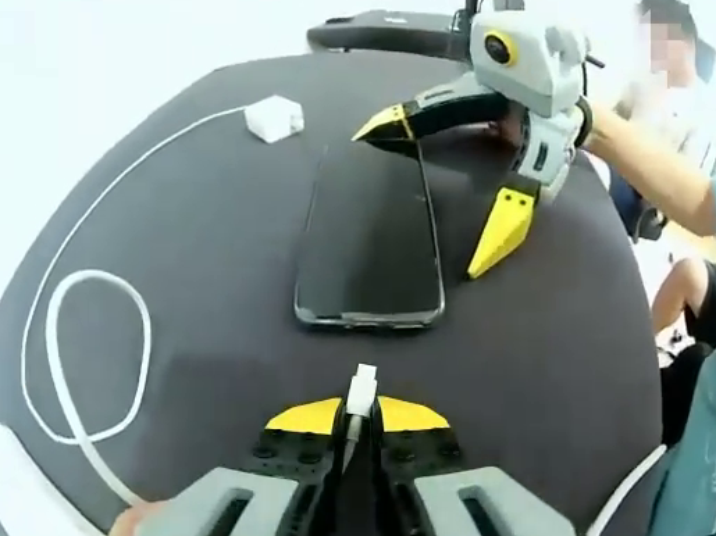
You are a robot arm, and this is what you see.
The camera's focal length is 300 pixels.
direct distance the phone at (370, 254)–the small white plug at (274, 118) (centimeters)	18.0
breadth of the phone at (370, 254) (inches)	3.0
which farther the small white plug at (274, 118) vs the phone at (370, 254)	small white plug
